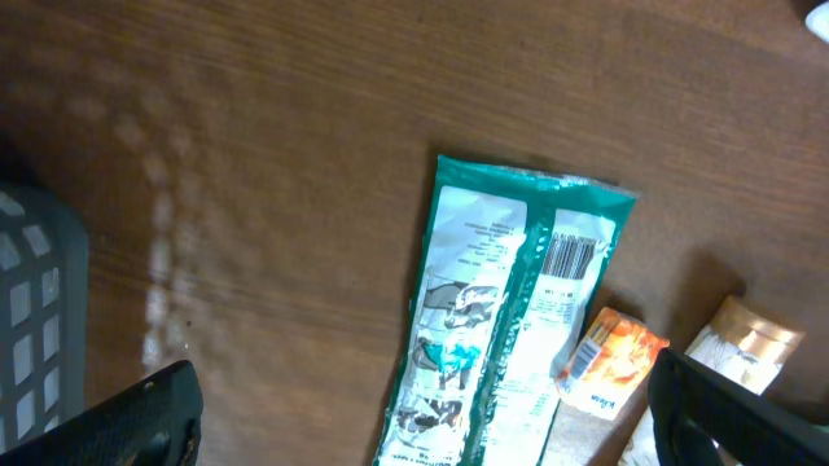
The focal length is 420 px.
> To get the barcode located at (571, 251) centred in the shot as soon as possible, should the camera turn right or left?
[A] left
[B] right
B
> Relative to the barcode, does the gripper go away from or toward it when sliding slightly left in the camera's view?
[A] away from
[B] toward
A
